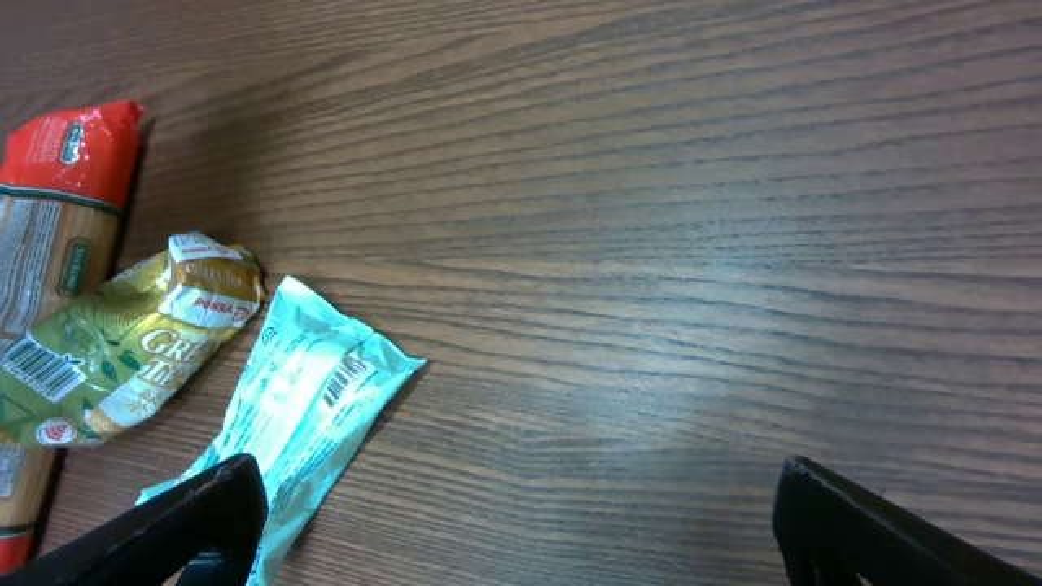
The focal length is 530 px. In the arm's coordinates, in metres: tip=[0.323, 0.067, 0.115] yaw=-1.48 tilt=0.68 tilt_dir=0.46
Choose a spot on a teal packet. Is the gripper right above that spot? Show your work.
Teal packet: pixel (328, 371)
Going straight down, the gripper lands at: (603, 437)
Gap right in the picture ≈ -0.118 m
Gap up in the picture ≈ 0.025 m
Picture right, in the arm's axes = (cos(yaw), sin(yaw)) = (cos(-1.48), sin(-1.48)) = (0.091, -0.996)
Picture up, in the arm's axes = (-sin(yaw), cos(yaw)) = (0.996, 0.091)
Move = gap right × picture right + gap up × picture up = -0.118 × (0.091, -0.996) + 0.025 × (0.996, 0.091) = (0.014, 0.120) m
Goal = tip + move = (0.323, 0.067) + (0.014, 0.120) = (0.337, 0.187) m
Distance to move = √(0.014² + 0.120²) = 0.121 m
Lined up (within 0.02 m)? 0.121 ≥ 0.02, so no
